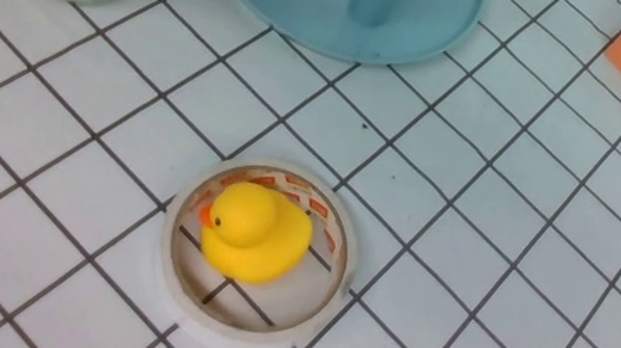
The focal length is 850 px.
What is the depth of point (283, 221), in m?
0.394
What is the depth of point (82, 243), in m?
0.382
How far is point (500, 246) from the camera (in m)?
0.465
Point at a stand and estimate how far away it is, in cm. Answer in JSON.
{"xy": [413, 11], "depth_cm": 53.4}
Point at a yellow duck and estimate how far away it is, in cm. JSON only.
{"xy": [253, 232], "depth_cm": 37.5}
